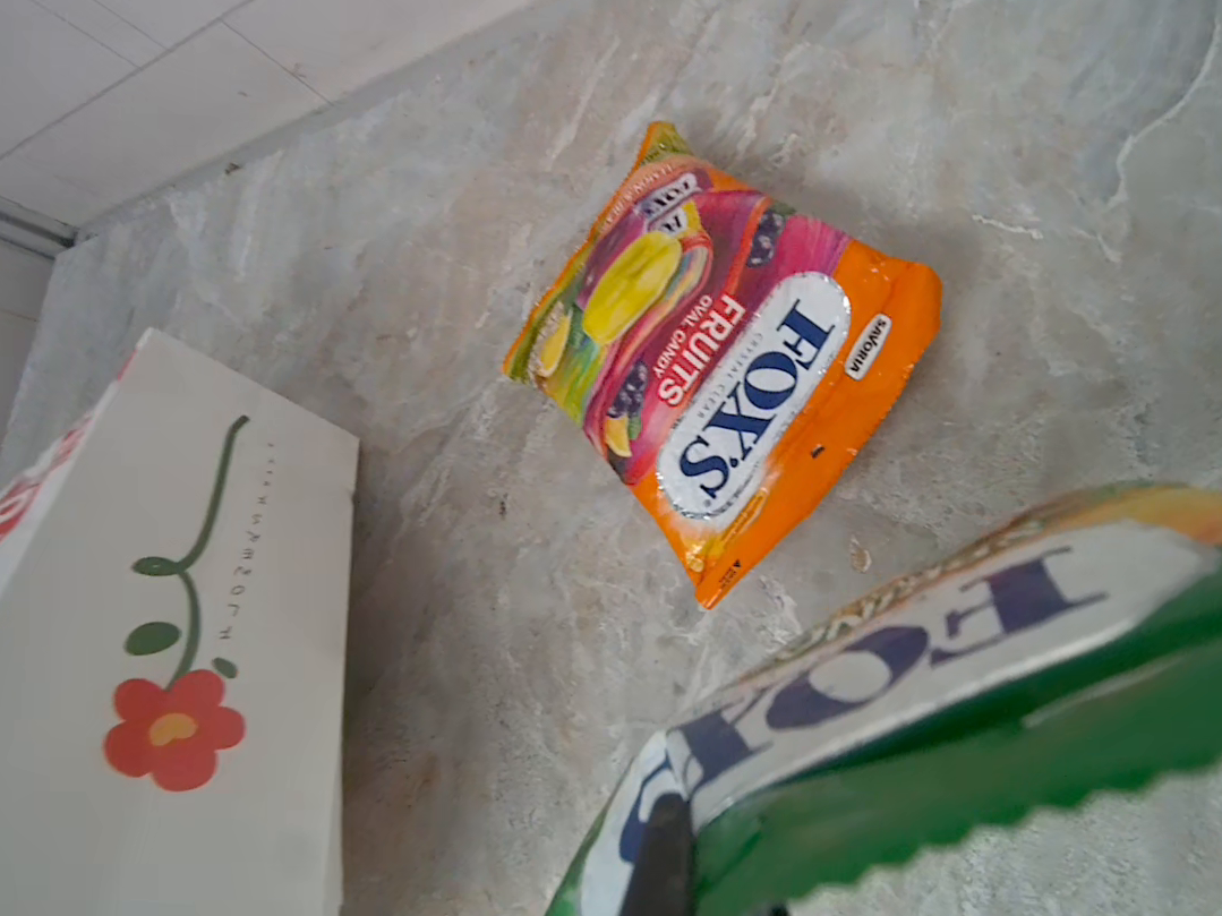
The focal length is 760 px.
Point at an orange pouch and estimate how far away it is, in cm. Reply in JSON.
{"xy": [727, 340], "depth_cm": 28.9}
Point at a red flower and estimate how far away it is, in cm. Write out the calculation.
Pixel: (168, 736)
Edge pixels: (167, 688), (180, 791)
Size in the image = sqrt((180 - 167)^2 + (791 - 688)^2) = 104 px
Real size ≈ 3.2 cm
Depth = focal length * real size / size in the image = 760 * 3.2 / 104 = 23.4 cm
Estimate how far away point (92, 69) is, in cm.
53.9
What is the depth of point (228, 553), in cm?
30.5
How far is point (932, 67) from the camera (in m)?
0.315
